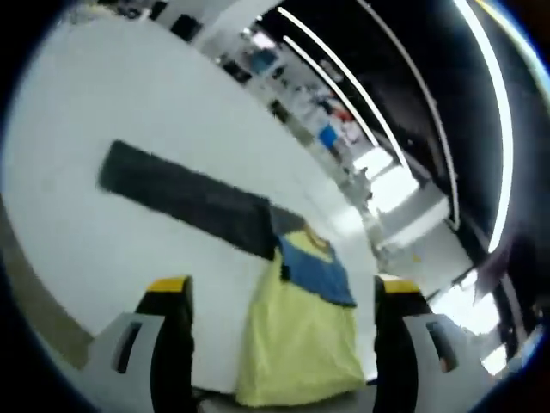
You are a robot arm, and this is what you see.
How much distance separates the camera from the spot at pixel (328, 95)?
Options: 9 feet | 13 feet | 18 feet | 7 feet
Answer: 18 feet
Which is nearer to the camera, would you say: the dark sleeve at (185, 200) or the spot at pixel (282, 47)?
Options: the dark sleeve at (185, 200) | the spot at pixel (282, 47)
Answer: the dark sleeve at (185, 200)
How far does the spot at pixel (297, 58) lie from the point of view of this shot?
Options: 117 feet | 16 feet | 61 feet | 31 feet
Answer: 16 feet
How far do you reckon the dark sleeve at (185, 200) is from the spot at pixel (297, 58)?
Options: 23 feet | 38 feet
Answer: 23 feet
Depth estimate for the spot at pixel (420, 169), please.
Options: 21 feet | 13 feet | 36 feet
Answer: 13 feet
